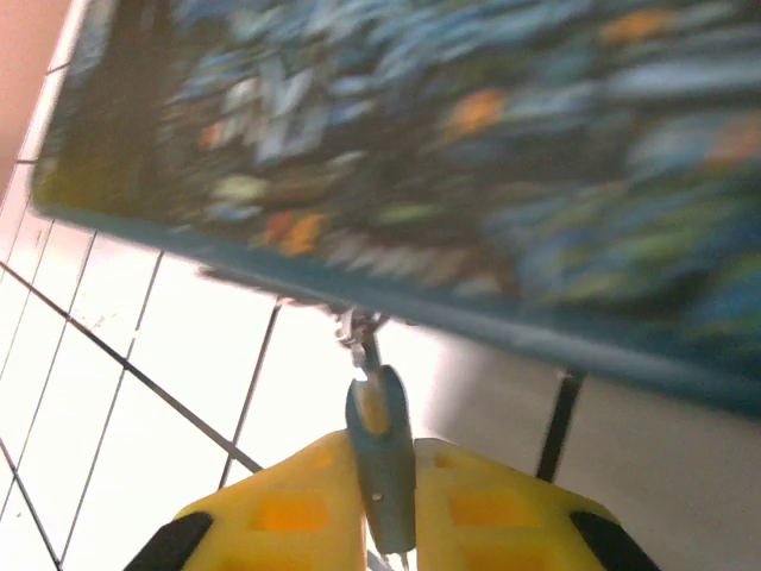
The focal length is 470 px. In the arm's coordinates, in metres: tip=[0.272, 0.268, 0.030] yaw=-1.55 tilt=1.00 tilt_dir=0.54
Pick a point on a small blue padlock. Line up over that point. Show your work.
Small blue padlock: pixel (382, 443)
Where the gripper would land: (447, 463)
Error right in the image ≈ 0.007 m (measured in the arm's xy plane; from this camera angle, the point appears left of the landing spot)
Error up in the image ≈ 0.003 m
Image right, in the arm's axes = (cos(yaw), sin(yaw)) = (cos(-1.55), sin(-1.55)) = (0.021, -1.000)
Image up, in the arm's axes = (-sin(yaw), cos(yaw)) = (1.000, 0.021)
Move = error right × image right + error up × image up = 0.007 × (0.021, -1.000) + 0.003 × (1.000, 0.021) = (0.003, -0.007) m
Target = tip + move = (0.272, 0.268) + (0.003, -0.007) = (0.275, 0.261) m
Distance to move = √(0.003² + (-0.007)²) = 0.008 m
Lined up before moving (within 0.02 m)? 0.008 < 0.02, so yes
